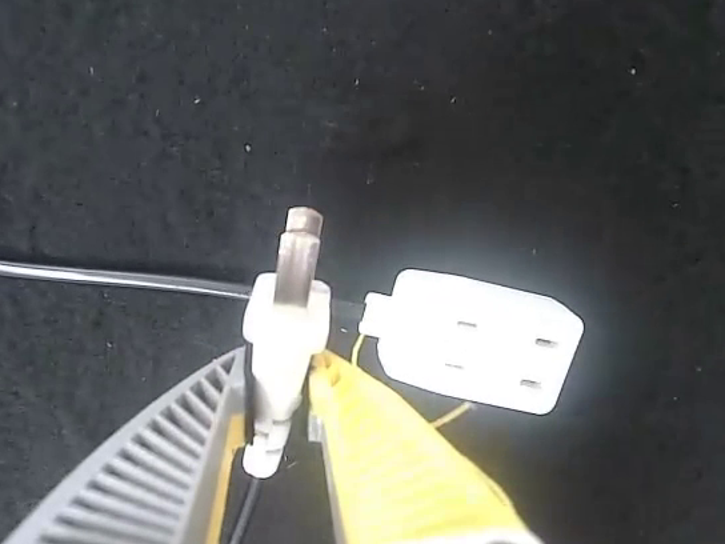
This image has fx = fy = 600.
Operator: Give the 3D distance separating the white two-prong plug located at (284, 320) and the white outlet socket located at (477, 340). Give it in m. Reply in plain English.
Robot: The segment joining the white two-prong plug located at (284, 320) and the white outlet socket located at (477, 340) has a length of 0.065 m.
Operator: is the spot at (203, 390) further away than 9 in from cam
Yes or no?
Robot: no
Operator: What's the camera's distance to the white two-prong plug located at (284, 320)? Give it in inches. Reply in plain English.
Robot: The white two-prong plug located at (284, 320) appears at a camera distance of 4.5 in.
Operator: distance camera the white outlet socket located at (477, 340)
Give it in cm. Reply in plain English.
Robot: The depth of the white outlet socket located at (477, 340) is 16.1 cm.
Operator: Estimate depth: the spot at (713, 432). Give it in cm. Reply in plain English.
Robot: Measured from the camera, the spot at (713, 432) is 19.6 cm away.
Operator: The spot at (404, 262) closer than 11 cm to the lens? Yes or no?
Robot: no
